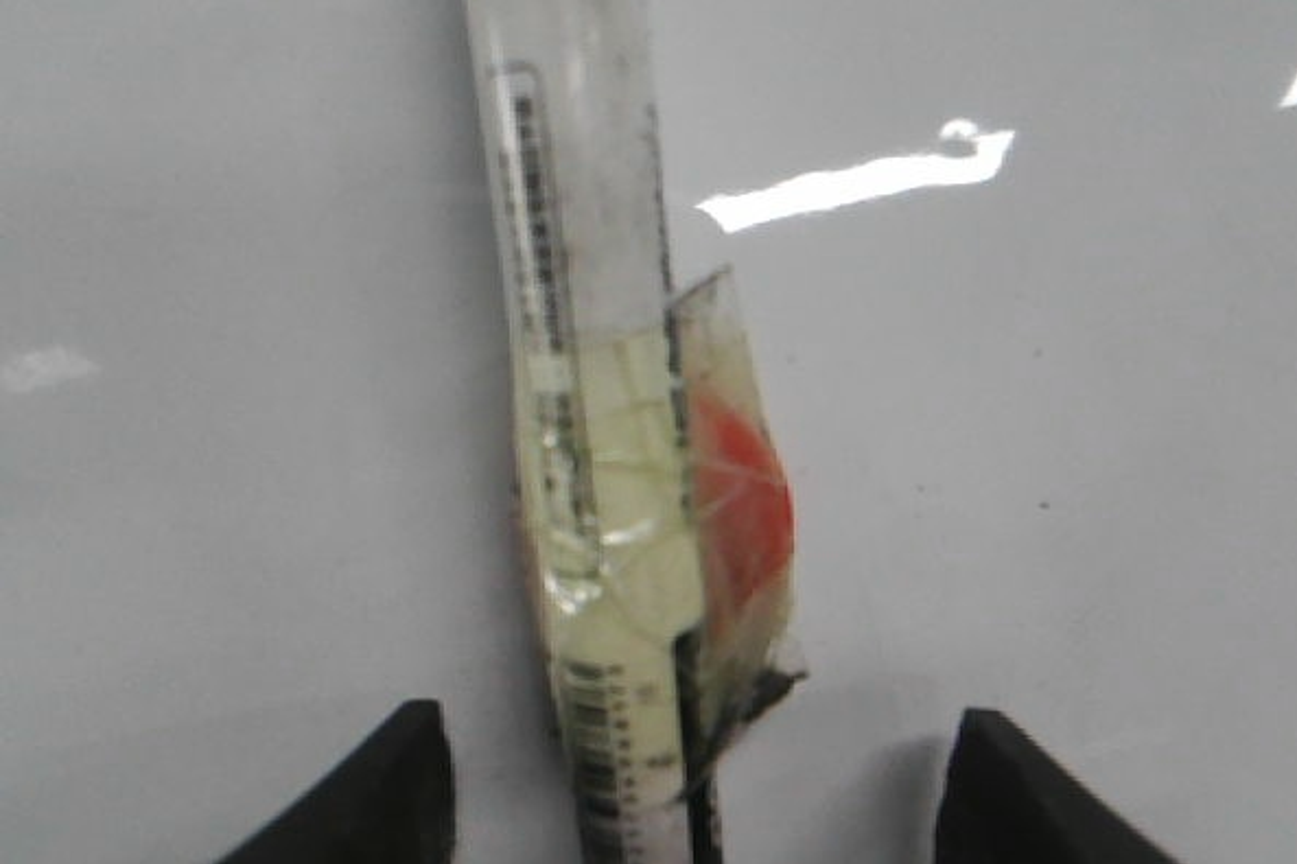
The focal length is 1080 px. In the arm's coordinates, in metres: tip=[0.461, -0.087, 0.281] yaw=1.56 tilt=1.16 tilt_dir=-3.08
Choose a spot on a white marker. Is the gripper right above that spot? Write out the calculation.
White marker: pixel (602, 497)
Going straight down, the gripper lands at: (697, 781)
Error right in the image ≈ -0.004 m
Error up in the image ≈ 0.008 m
Image right, in the arm's axes = (cos(yaw), sin(yaw)) = (cos(1.56), sin(1.56)) = (0.011, 1.000)
Image up, in the arm's axes = (-sin(yaw), cos(yaw)) = (-1.000, 0.011)
Move = error right × image right + error up × image up = -0.004 × (0.011, 1.000) + 0.008 × (-1.000, 0.011) = (-0.008, -0.004) m
New position = tip + move = (0.461, -0.087) + (-0.008, -0.004) = (0.453, -0.091) m
Length of the move = √((-0.008)² + (-0.004)²) = 0.009 m
Lined up (within 0.02 m)? 0.009 < 0.02, so yes
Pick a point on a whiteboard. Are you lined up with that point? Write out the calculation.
Whiteboard: pixel (1138, 432)
Going straight down, the gripper lands at: (697, 781)
Error right in the image ≈ 0.054 m
Error up in the image ≈ 0.034 m
Image right, in the arm's axes = (cos(yaw), sin(yaw)) = (cos(1.56), sin(1.56)) = (0.011, 1.000)
Image up, in the arm's axes = (-sin(yaw), cos(yaw)) = (-1.000, 0.011)
Move = error right × image right + error up × image up = 0.054 × (0.011, 1.000) + 0.034 × (-1.000, 0.011) = (-0.033, 0.054) m
New position = tip + move = (0.461, -0.087) + (-0.033, 0.054) = (0.428, -0.033) m
Length of the move = √((-0.033)² + 0.054²) = 0.063 m
Lined up (within 0.02 m)? 0.063 ≥ 0.02, so no
